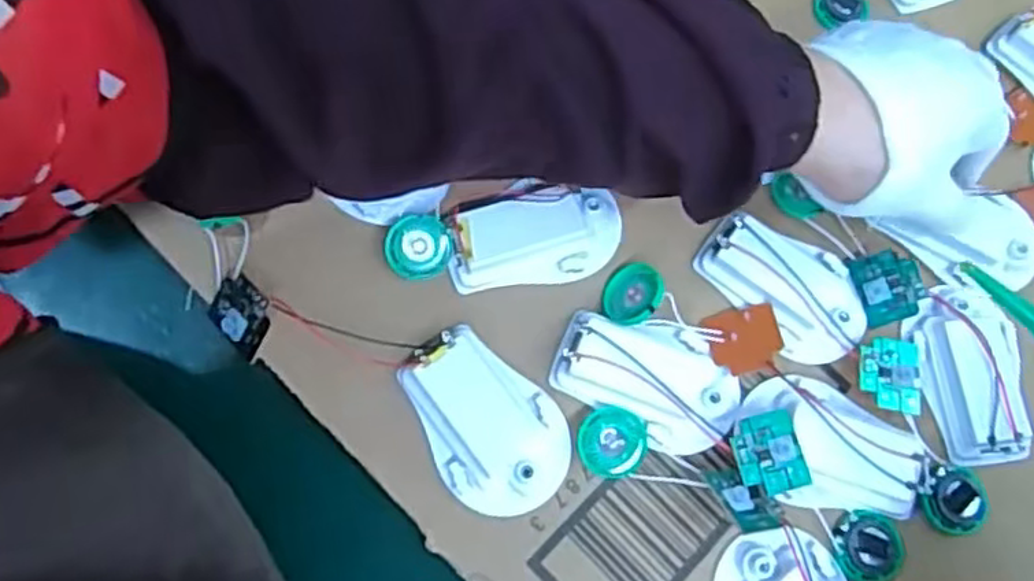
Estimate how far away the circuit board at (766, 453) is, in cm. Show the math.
Opposite edges: (752, 415), (779, 497)
Real size ≈ 3.5 cm
Apparent size = √((779 - 752)² + (497 - 415)²) = 86 px
Focal length ≈ 850 px
Distance from the camera = focal length · real size / apparent size = 850 · 3.5 / 86 = 34.6 cm
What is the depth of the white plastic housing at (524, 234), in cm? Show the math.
Opposite edges: (454, 247), (622, 229)
Real size ≈ 7.5 cm
Apparent size = √((622 - 454)² + (247 - 229)²) = 169 px
Distance from the camera = focal length · real size / apparent size = 850 · 7.5 / 169 = 37.7 cm
